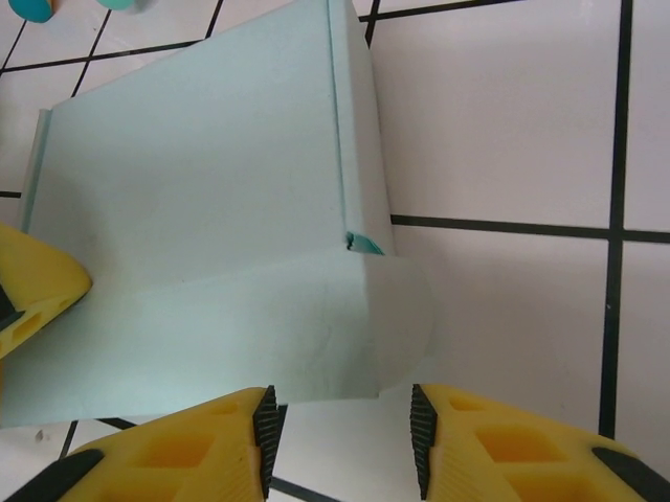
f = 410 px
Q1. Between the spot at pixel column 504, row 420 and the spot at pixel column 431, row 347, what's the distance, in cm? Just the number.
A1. 6.7

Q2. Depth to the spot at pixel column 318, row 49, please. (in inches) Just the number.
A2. 5.6

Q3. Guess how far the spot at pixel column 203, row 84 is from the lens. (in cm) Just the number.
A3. 16.0

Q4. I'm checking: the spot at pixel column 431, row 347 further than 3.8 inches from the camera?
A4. Yes.

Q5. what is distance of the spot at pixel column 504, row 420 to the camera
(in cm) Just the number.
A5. 7.1

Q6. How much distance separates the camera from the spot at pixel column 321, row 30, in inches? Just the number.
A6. 5.7

